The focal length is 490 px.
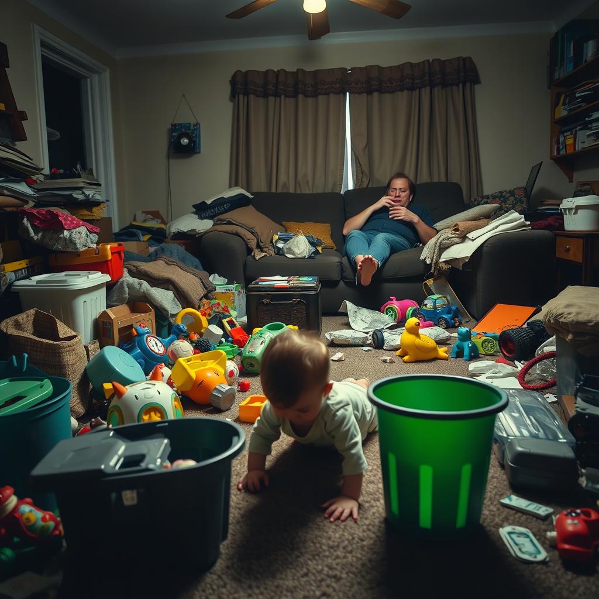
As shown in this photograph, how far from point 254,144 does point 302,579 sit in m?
3.96

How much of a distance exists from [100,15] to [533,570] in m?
4.37

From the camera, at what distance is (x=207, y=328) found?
7.88 feet

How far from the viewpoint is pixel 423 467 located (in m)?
0.92

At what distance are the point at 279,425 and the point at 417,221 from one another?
8.76ft

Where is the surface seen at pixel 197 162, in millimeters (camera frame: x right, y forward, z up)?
(-953, 4543, 1281)

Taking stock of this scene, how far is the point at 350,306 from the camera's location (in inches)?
119

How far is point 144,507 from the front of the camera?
821 millimetres

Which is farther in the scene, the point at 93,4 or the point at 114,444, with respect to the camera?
the point at 93,4

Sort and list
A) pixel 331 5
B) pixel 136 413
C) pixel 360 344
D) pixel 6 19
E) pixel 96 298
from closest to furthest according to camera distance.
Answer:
pixel 136 413
pixel 96 298
pixel 360 344
pixel 6 19
pixel 331 5

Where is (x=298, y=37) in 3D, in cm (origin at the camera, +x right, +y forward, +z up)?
(-1, 426, 230)

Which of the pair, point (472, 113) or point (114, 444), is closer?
point (114, 444)

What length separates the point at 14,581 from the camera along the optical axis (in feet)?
2.81

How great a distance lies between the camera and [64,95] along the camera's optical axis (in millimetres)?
4652

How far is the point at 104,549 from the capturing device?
0.84 meters

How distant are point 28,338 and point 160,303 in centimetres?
87

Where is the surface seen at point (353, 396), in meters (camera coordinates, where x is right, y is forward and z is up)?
(0.14, 1.28, -0.25)

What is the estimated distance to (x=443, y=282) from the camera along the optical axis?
311 centimetres

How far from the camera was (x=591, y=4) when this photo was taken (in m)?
3.56

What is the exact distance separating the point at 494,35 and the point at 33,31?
3.58 m

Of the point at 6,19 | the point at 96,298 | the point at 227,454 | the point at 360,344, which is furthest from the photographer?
the point at 6,19

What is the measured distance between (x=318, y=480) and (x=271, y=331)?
41.8 inches
